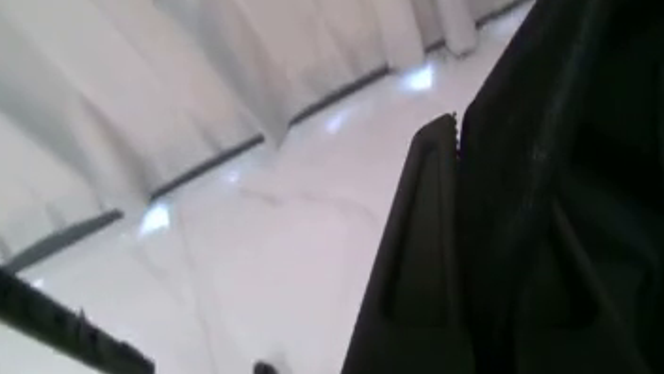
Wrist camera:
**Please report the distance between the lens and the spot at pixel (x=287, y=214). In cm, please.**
Depth: 149.3 centimeters.

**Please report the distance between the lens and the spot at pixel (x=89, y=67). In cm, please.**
Depth: 139.8 centimeters.

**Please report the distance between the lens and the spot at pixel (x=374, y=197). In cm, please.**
Depth: 142.5 centimeters.

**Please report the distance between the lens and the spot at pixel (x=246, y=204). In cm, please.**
Depth: 155.6 centimeters.

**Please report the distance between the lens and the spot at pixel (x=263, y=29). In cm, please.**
Depth: 147.7 centimeters.

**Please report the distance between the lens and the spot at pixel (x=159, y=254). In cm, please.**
Depth: 156.1 centimeters.

